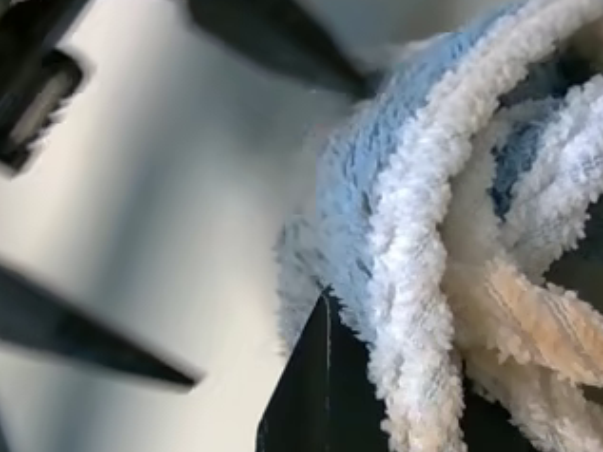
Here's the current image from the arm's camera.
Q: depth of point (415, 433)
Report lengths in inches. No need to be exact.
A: about 3in
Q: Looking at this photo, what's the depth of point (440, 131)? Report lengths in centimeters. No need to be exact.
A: about 9cm
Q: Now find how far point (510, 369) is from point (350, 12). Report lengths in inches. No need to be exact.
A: about 7in
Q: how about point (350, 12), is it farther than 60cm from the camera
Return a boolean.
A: false
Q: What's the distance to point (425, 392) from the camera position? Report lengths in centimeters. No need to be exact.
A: about 8cm
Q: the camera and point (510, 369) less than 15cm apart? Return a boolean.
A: true
